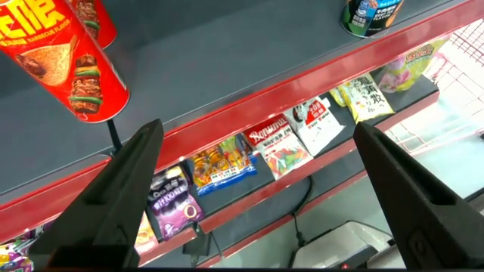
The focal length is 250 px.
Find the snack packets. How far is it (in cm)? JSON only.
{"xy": [280, 151], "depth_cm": 67.9}
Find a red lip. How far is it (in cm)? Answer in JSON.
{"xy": [250, 106], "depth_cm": 29.4}
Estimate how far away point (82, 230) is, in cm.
6.6
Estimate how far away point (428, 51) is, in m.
0.711
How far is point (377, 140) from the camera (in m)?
0.110
